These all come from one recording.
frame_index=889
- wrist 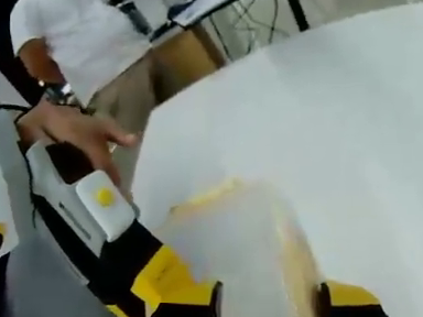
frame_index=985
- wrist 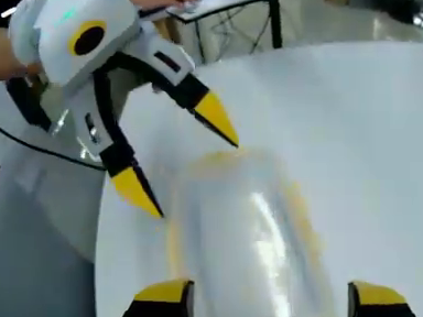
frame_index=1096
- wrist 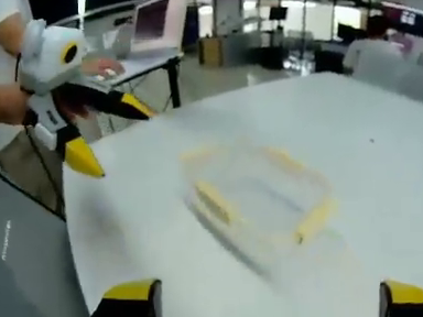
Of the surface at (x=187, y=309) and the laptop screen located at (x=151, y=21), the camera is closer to the surface at (x=187, y=309).
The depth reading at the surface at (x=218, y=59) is 448.9 cm.
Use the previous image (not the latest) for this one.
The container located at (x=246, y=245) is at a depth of 23.2 cm.
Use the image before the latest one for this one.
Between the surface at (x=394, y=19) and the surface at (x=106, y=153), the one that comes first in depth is the surface at (x=106, y=153).
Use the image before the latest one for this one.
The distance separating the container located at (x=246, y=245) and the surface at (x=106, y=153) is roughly 16.5 cm.
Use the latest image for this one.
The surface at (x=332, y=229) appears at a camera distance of 25.2 cm.
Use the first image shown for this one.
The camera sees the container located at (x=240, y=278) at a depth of 19.1 cm.
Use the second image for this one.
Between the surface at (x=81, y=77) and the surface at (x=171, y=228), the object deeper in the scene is the surface at (x=171, y=228).
